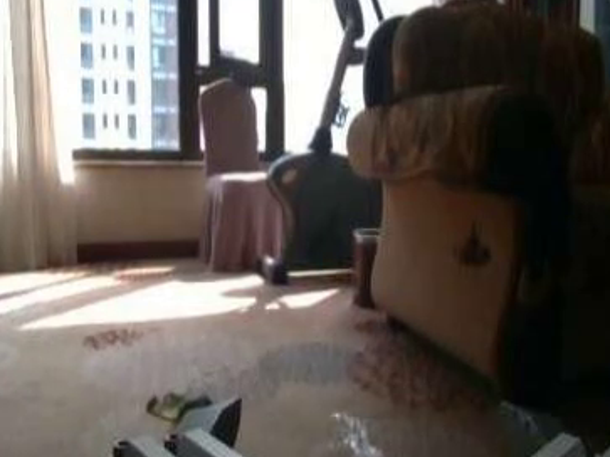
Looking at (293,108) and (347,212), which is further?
(293,108)

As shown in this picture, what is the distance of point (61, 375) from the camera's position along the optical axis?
5.651ft

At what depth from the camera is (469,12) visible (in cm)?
212.8

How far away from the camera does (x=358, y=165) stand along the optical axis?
2.057 meters

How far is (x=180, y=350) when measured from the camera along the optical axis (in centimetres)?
193.1

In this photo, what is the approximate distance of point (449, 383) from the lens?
1.626m

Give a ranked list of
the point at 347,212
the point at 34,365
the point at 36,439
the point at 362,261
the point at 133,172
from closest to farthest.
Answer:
the point at 36,439 < the point at 34,365 < the point at 362,261 < the point at 347,212 < the point at 133,172

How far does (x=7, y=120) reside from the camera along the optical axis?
10.714 feet

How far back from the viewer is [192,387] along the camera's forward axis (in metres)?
1.633

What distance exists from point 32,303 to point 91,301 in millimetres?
248

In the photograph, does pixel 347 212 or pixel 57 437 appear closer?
pixel 57 437

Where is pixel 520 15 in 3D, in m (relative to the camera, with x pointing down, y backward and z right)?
(-0.659, -2.193, 0.892)

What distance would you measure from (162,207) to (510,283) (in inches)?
103.65

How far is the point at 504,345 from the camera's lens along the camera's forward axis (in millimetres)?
1437

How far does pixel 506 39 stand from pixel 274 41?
2.077 metres

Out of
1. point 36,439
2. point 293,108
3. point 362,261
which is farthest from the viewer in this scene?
point 293,108

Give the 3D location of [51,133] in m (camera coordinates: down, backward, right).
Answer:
(-0.421, -3.334, -1.493)

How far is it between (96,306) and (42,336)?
409 millimetres

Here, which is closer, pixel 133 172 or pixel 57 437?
pixel 57 437

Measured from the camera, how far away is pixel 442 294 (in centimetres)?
170.9

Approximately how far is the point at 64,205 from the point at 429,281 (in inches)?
96.26

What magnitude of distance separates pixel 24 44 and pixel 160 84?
800 millimetres

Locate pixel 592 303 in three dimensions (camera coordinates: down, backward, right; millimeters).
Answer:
(160, -1491, 820)
